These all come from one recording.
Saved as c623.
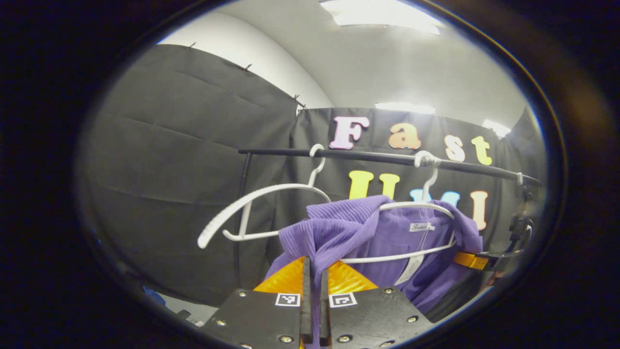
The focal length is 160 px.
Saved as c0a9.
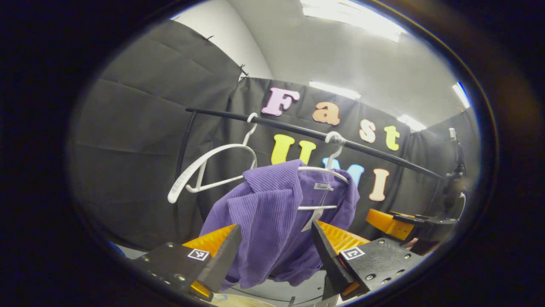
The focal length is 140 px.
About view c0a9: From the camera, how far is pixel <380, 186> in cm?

~78.2 centimeters

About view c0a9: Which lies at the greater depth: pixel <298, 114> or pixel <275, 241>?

pixel <298, 114>

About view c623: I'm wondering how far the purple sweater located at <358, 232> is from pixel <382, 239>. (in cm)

~8.3 centimeters

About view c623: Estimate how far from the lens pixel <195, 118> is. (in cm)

~63.7 centimeters

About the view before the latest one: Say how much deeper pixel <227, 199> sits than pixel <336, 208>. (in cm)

~65.6 centimeters

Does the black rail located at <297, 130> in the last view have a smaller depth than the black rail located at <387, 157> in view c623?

nope

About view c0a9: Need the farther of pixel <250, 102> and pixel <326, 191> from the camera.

pixel <250, 102>

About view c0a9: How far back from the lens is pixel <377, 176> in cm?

~79.8 centimeters

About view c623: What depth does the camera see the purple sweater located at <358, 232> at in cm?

~12.9 centimeters

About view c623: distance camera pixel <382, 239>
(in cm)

~17.9 centimeters

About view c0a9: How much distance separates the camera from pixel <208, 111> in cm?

~39.4 centimeters

